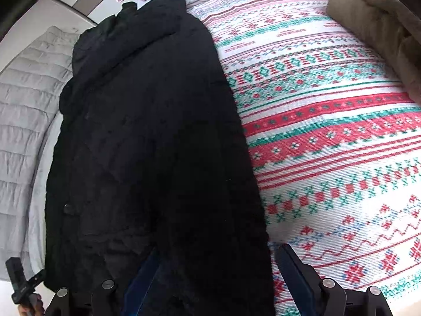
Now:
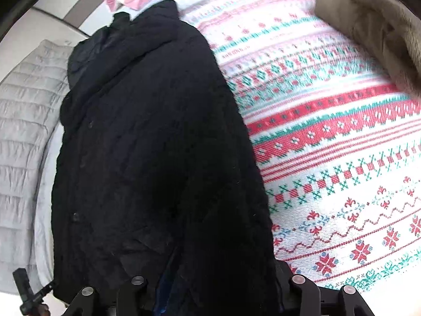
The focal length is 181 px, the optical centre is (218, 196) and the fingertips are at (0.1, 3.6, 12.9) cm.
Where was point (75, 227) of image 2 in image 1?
[66, 219]
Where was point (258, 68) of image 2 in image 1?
[262, 64]
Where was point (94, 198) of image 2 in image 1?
[84, 193]
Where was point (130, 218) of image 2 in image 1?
[115, 218]
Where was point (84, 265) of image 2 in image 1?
[72, 260]
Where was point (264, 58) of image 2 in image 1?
[269, 55]
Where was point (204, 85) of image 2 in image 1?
[199, 81]
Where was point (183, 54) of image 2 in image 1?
[184, 46]
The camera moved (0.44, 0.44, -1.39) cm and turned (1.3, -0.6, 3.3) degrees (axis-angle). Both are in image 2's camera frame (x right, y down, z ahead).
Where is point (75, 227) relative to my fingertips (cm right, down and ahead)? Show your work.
In image 1: (66, 219)
Lens distortion: too large to triangulate
Depth by eye ~ 22.4 cm
Right of the camera ~ -23.4 cm
Down from the camera ~ 5.0 cm
Offset = (right, down, depth) - fingertips = (-23.4, 5.0, 22.4) - (0.1, 3.6, 12.9) = (-23.5, 1.4, 9.5) cm
Would the fingertips close on that exact spot? no
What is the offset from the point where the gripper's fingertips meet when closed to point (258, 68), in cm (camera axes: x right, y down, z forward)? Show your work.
In image 1: (262, 64)
Lens distortion: too large to triangulate
Depth by eye ~ 15.2 cm
Right of the camera ~ 4.3 cm
Down from the camera ~ -13.6 cm
Offset = (right, down, depth) - fingertips = (4.3, -13.6, 15.2) - (0.1, 3.6, 12.9) = (4.2, -17.2, 2.3) cm
Would the fingertips close on that exact spot? no
